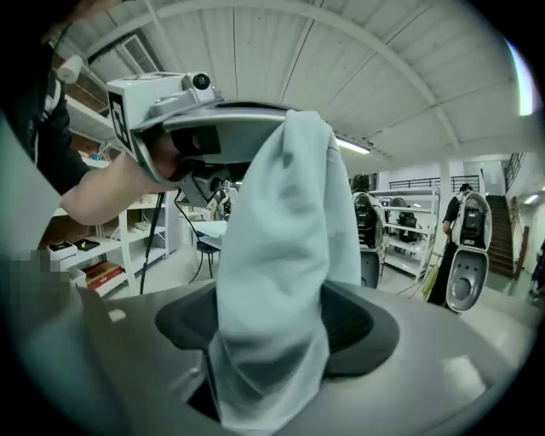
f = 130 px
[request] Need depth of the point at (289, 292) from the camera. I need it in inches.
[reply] about 2.7in
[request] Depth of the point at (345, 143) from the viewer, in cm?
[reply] about 211.0cm
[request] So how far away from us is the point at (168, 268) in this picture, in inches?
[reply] about 67.9in
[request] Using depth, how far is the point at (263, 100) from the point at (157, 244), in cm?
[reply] about 324.5cm
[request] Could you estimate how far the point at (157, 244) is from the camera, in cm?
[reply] about 197.9cm
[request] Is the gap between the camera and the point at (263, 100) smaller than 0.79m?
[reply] no
